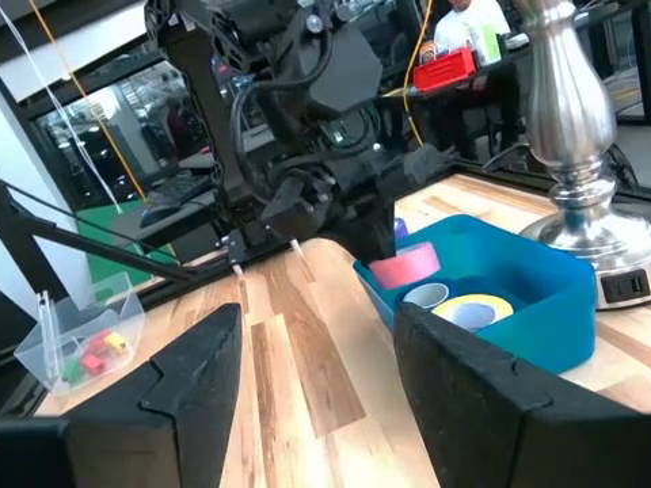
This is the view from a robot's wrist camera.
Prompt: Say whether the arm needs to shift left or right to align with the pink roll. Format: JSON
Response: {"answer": "right"}

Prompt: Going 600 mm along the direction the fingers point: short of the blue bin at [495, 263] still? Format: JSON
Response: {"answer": false}

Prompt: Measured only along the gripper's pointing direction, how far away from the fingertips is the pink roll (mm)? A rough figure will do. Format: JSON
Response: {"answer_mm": 269}

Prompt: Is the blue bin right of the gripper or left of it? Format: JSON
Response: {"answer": "right"}

